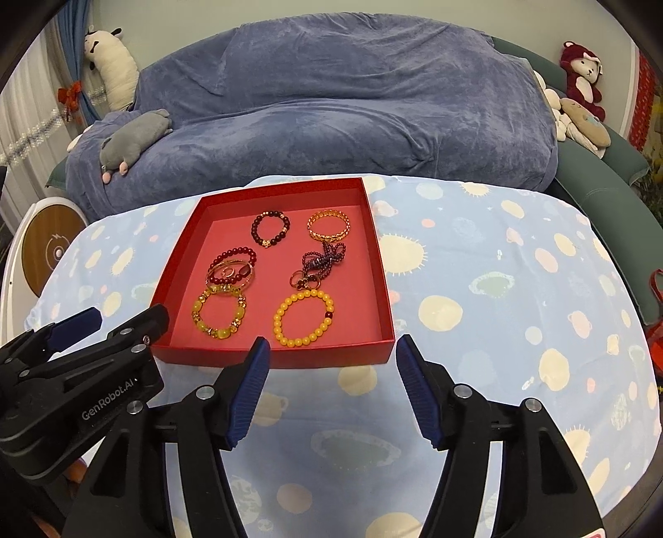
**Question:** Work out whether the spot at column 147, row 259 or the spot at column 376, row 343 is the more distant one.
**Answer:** spot at column 147, row 259

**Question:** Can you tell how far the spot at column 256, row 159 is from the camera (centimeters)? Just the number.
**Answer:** 75.3

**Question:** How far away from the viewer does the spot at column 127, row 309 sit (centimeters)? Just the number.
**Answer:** 27.7

